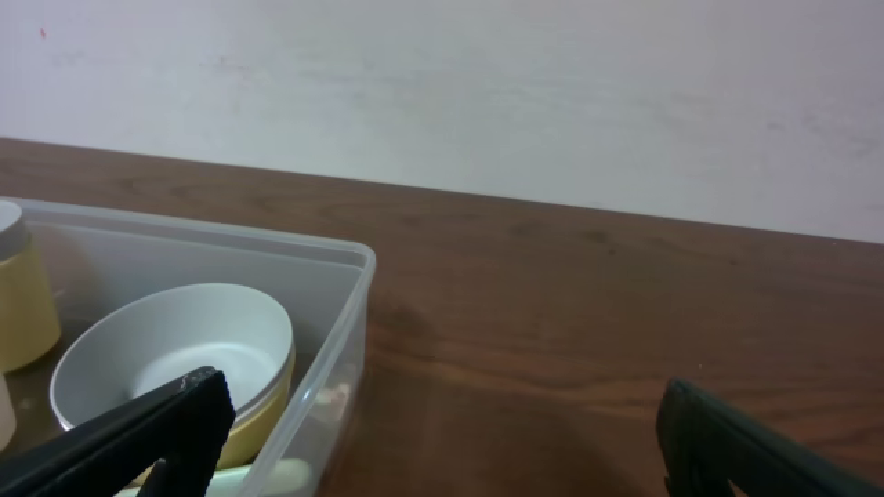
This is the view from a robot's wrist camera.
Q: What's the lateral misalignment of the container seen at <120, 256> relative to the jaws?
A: left: 227 mm
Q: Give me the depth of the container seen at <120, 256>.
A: ~317 mm
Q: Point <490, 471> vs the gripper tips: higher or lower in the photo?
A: lower
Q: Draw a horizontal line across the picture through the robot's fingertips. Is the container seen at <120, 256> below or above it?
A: above
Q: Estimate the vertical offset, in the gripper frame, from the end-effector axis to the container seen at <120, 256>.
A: down: 66 mm
